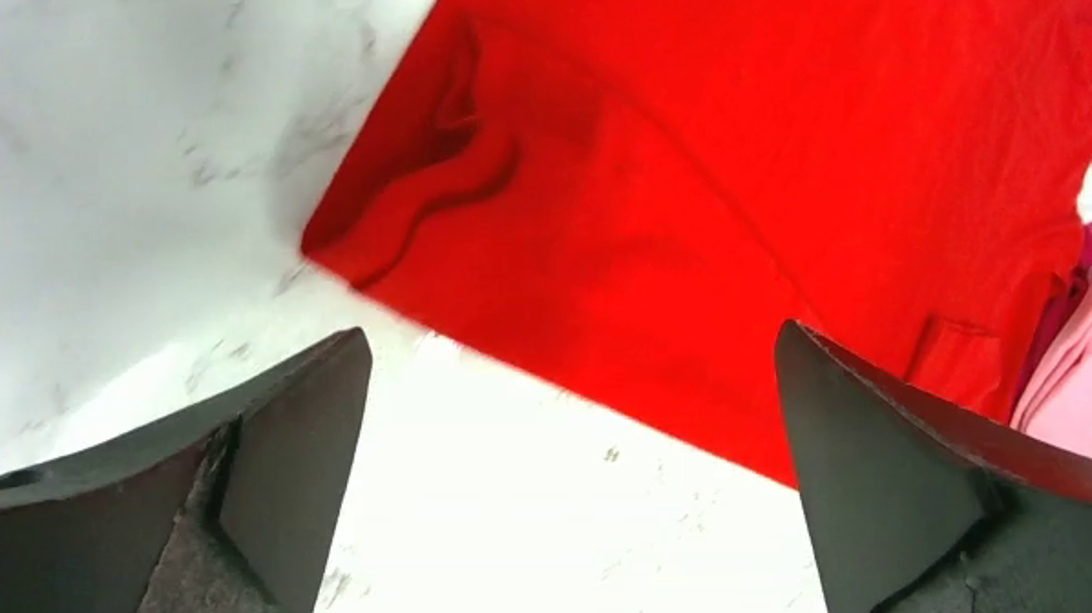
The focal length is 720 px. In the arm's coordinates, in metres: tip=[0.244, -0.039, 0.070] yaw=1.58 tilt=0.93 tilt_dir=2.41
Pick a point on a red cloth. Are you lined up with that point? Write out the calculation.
Red cloth: at (745, 73)
Spot straight below the gripper: (425, 286)
Offset right in the image ≈ 0.139 m
Offset up in the image ≈ 0.054 m
Image right, in the arm's axes = (cos(yaw), sin(yaw)) = (cos(1.58), sin(1.58)) = (-0.009, 1.000)
Image up, in the arm's axes = (-sin(yaw), cos(yaw)) = (-1.000, -0.009)
Move = offset right × image right + offset up × image up = 0.139 × (-0.009, 1.000) + 0.054 × (-1.000, -0.009) = (-0.055, 0.139) m
Target = tip + move = (0.244, -0.039) + (-0.055, 0.139) = (0.189, 0.100) m
Distance to move = √((-0.055)² + 0.139²) = 0.149 m
Lined up (within 0.02 m)? 0.149 ≥ 0.02, so no
